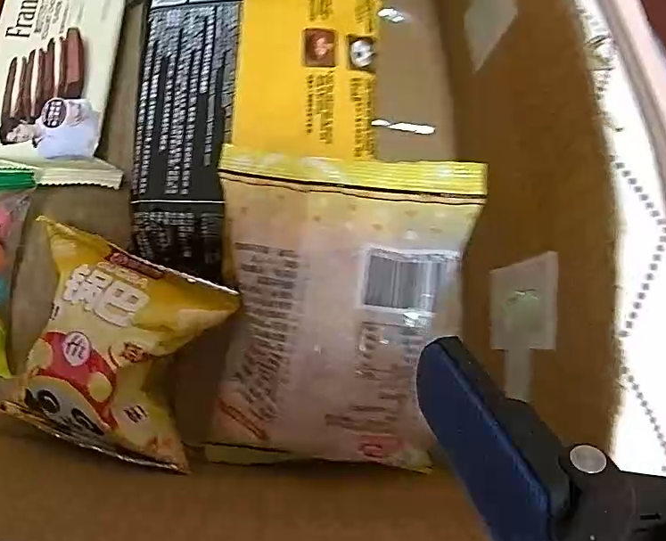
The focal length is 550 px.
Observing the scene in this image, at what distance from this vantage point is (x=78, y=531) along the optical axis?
11.6 cm

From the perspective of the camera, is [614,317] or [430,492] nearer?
[614,317]

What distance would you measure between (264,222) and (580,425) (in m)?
0.114

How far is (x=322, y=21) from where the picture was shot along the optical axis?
198 millimetres

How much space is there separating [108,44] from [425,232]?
0.151 m

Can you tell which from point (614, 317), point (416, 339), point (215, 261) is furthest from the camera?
point (215, 261)

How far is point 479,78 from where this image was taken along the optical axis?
20.9cm

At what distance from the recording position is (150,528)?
0.127 metres

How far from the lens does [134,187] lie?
19.1cm

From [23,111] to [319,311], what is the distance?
0.148 m

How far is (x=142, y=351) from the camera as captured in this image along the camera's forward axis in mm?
167

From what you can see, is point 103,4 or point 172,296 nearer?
point 172,296

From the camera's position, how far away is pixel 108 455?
0.187m

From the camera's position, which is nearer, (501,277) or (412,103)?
(501,277)

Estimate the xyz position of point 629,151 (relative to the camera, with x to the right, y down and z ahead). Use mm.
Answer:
(146, -48, 233)

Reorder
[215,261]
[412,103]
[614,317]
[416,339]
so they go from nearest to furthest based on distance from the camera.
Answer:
[614,317]
[416,339]
[215,261]
[412,103]

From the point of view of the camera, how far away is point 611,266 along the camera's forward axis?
0.429 ft

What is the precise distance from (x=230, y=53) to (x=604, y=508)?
189mm

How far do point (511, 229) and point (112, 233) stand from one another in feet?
0.519

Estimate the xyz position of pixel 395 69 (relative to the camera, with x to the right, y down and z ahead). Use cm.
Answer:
(3.1, -9.0, 24.1)

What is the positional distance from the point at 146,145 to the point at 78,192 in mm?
49

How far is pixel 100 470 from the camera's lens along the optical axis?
0.169 metres

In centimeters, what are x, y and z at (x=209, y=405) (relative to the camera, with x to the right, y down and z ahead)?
(-4.3, 5.0, 19.4)
